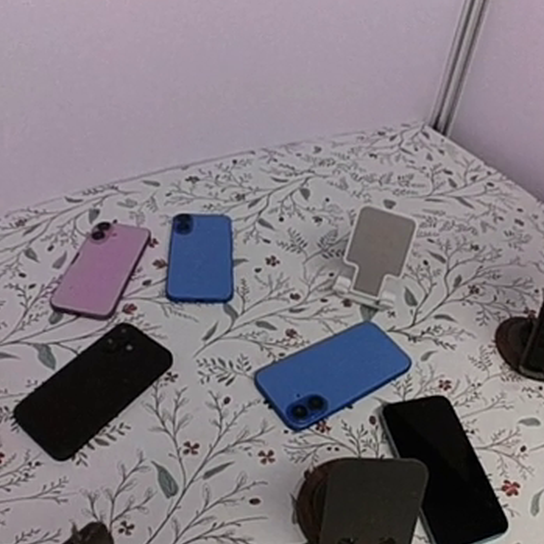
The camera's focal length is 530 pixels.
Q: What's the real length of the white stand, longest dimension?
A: About 10.3 cm.
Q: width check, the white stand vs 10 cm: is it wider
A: No.
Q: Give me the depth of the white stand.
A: About 54.9 cm.
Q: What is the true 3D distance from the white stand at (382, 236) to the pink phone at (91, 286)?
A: About 30.7 cm.
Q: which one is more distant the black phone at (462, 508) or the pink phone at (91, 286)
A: The pink phone.
